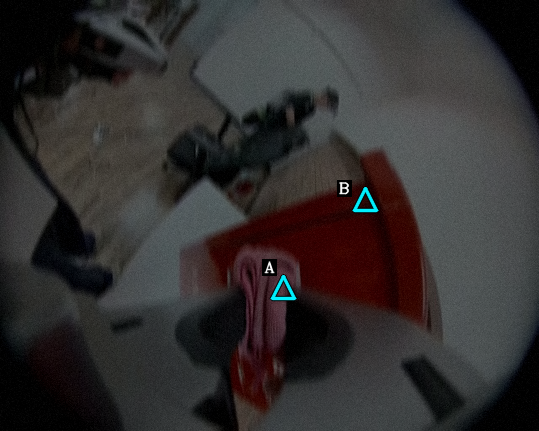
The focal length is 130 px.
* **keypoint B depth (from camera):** 9 cm
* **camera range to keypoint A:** 8 cm
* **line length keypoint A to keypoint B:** 9 cm
